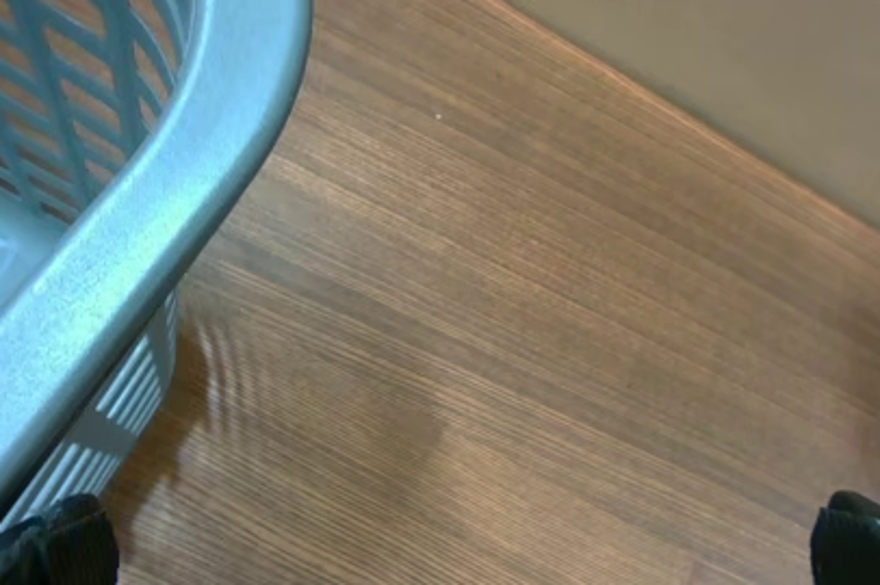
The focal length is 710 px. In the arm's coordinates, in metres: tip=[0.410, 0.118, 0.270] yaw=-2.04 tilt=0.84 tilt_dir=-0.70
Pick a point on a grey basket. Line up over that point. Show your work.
Grey basket: at (48, 154)
Where the gripper would land: (322, 538)
Gap right in the image ≈ -0.128 m
Gap up in the image ≈ 0.144 m
Image right, in the arm's axes = (cos(yaw), sin(yaw)) = (cos(-2.04), sin(-2.04)) = (-0.452, -0.892)
Image up, in the arm's axes = (-sin(yaw), cos(yaw)) = (0.892, -0.452)
Move = gap right * image right + gap up * image up = -0.128 * (-0.452, -0.892) + 0.144 * (0.892, -0.452) = (0.186, 0.049) m
Target = tip + move = (0.410, 0.118) + (0.186, 0.049) = (0.596, 0.167) m
Length of the move = sqrt(0.186^2 + 0.049^2) = 0.192 m
Lined up already (within 0.02 m)? 0.192 >= 0.02, so no
